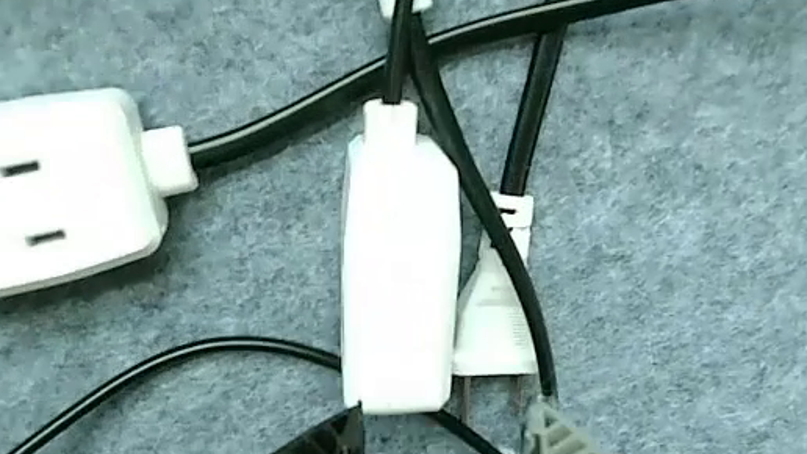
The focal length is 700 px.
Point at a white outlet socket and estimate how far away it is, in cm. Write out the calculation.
Position in the image: (16, 194)
Edges: (20, 99), (56, 284)
Apparent span = sqrt((56 - 20)^2 + (284 - 99)^2) = 188 px
True span: about 3.1 cm
Depth = focal length * true span / apparent span = 700 * 3.1 / 188 = 11.5 cm
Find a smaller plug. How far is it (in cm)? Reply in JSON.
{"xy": [499, 304], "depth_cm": 15.1}
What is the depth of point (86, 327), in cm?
14.9
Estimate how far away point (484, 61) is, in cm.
13.7
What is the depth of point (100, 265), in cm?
12.5
